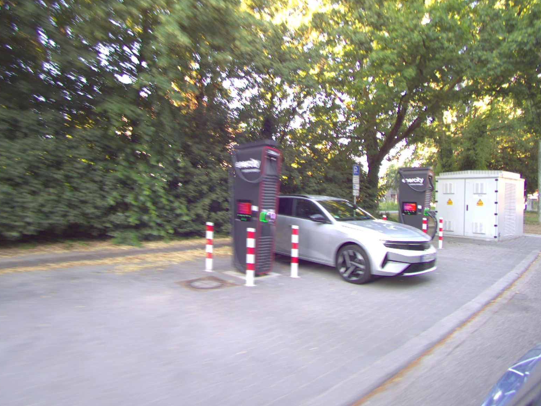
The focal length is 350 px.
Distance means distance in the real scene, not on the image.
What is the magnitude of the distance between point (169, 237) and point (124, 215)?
137 centimetres

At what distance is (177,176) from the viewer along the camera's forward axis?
9.33 meters

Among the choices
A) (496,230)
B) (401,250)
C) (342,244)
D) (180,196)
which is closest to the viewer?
(401,250)

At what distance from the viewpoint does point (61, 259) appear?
643 cm

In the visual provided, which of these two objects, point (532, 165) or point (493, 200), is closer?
point (493, 200)

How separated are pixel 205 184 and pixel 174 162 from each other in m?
1.04

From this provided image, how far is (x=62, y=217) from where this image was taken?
733cm

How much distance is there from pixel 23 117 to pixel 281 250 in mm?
5878

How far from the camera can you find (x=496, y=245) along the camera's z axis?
464 inches

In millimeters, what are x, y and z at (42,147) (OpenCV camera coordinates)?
(-4773, -1120, 6862)

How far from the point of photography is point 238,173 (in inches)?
244

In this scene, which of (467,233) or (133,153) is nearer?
(133,153)

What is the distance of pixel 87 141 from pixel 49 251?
94.8 inches

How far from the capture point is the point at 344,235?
20.6 ft

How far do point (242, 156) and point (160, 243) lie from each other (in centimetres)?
354

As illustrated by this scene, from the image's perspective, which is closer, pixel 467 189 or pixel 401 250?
pixel 401 250

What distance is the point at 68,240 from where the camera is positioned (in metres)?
7.60

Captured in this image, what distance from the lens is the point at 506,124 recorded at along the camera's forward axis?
23.9 metres

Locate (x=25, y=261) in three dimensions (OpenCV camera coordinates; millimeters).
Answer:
(-4504, 1041, 6010)

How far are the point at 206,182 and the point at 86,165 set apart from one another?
10.9 ft

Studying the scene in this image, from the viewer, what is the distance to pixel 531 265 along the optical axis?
867 centimetres

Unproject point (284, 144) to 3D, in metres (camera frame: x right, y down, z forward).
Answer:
(0.59, -2.57, 15.81)

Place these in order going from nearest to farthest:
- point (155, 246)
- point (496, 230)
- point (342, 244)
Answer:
point (342, 244) < point (155, 246) < point (496, 230)
